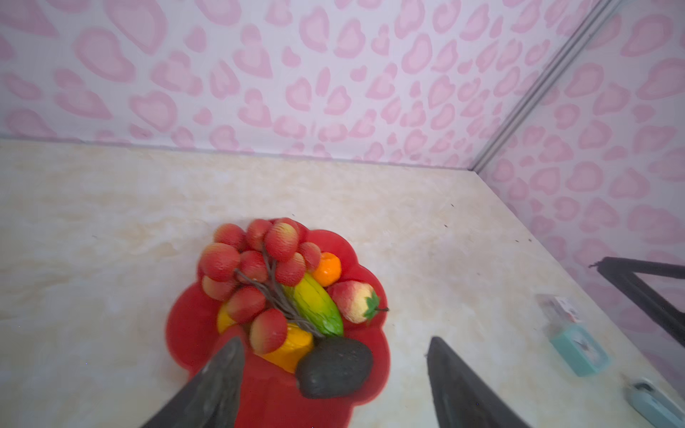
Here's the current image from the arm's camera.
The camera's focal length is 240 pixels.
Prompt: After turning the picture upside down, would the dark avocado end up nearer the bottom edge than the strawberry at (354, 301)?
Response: No

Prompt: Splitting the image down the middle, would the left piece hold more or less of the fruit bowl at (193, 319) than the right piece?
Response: More

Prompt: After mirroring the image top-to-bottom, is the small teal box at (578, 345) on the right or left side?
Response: Right

